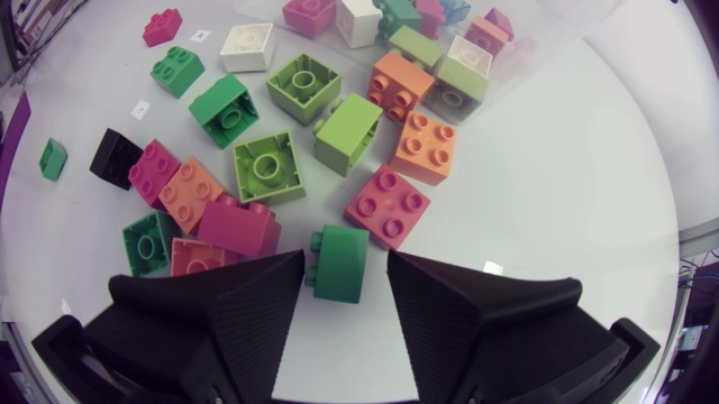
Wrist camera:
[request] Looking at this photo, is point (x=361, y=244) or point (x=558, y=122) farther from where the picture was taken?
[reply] point (x=558, y=122)
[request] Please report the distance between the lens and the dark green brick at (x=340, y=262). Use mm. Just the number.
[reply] 102
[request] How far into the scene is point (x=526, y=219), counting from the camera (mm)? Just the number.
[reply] 146
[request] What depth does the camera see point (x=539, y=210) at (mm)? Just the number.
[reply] 149
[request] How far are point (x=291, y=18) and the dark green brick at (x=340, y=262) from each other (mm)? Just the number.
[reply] 169
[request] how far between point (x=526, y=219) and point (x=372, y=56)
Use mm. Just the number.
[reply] 152
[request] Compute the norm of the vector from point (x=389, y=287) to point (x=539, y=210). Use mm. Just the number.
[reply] 125
